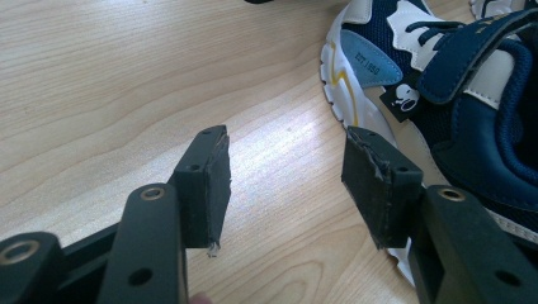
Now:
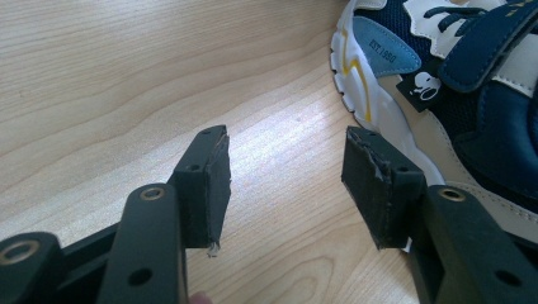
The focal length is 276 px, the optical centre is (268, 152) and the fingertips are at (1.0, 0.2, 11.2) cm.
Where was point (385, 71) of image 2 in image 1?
[370, 83]
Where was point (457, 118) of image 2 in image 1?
[434, 128]
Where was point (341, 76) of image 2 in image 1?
[331, 87]
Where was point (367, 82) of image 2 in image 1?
[354, 93]
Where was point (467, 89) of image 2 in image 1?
[441, 101]
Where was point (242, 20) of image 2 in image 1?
[235, 35]
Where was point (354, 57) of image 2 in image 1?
[342, 69]
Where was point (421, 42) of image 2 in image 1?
[403, 55]
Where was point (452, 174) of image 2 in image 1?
[432, 180]
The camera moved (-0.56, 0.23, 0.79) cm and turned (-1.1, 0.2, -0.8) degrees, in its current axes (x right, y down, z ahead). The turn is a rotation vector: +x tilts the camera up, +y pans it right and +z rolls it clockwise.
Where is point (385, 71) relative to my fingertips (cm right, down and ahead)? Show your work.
Match in image 1: (370, 83)
Lens distortion: small
With the camera's turn undone = (370, 83) rotated by (1.1, -0.2, 0.8) degrees = (370, 79)
Shift in x = 370 − 385 = -15 px
Pixels from centre = 370 − 268 = 102 px
Depth = (focal length × move right − pixels from centre × move ahead) ÷ shift = (276 × (-0.56) − 102 × 0.79) ÷ (-15) = (-154.56 − 80.58) ÷ (-15) = -235.14 ÷ (-15) = 15.7 cm
Right of the camera = (x − centre x) × depth ÷ focal length = (385 − 268) × 15.7 ÷ 276 = 6.7 cm
Down from the camera = (y − centre y) × depth ÷ focal length = (71 − 152) × 15.7 ÷ 276 = -4.6 cm
Offset = (right, down, depth) − fingertips = (6.7, -4.6, 15.7) − (1.0, 0.2, 11.2) = (5.7, -4.8, 4.5) cm
Would closing now pinch that exact spot? no
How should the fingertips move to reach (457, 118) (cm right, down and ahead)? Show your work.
Match in image 1: (434, 128)
Lens distortion: small
With the camera's turn undone = (434, 128) rotated by (1.1, -0.2, 0.8) degrees = (433, 125)
Shift in x = 433 − 457 = -24 px
Pixels from centre = 433 − 268 = 165 px
Depth = (focal length × move right − pixels from centre × move ahead) ÷ shift = (276 × (-0.56) − 165 × 0.79) ÷ (-24) = (-154.56 − 130.35) ÷ (-24) = -284.91 ÷ (-24) = 11.9 cm
Right of the camera = (x − centre x) × depth ÷ focal length = (457 − 268) × 11.9 ÷ 276 = 8.1 cm
Down from the camera = (y − centre y) × depth ÷ focal length = (118 − 152) × 11.9 ÷ 276 = -1.5 cm
Offset = (right, down, depth) − fingertips = (8.1, -1.5, 11.9) − (1.0, 0.2, 11.2) = (7.1, -1.7, 0.7) cm
Would closing now pinch that exact spot? no
